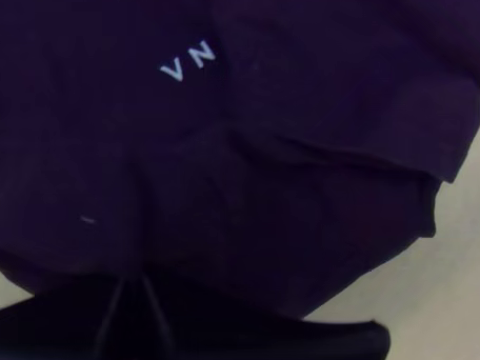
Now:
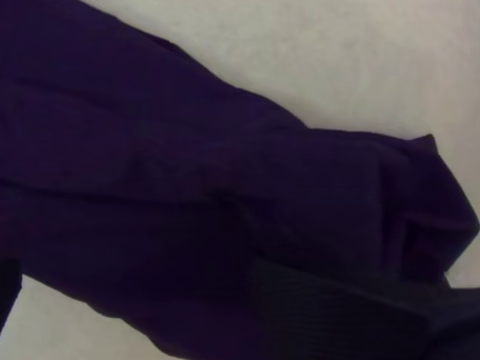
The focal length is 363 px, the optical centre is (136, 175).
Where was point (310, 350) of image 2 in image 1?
on the gripper
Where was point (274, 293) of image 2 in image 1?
on the gripper
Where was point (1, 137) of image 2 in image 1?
out of view
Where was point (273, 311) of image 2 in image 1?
on the gripper
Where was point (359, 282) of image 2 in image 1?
on the gripper
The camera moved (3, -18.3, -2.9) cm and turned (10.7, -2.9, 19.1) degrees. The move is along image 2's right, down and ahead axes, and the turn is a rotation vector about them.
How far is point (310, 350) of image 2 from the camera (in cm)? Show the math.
Match in image 1: it moves with the camera, so can't triangulate
Depth by eye ≈ 7.1 cm
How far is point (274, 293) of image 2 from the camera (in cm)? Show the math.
Match in image 1: it moves with the camera, so can't triangulate
Depth by eye ≈ 8.9 cm
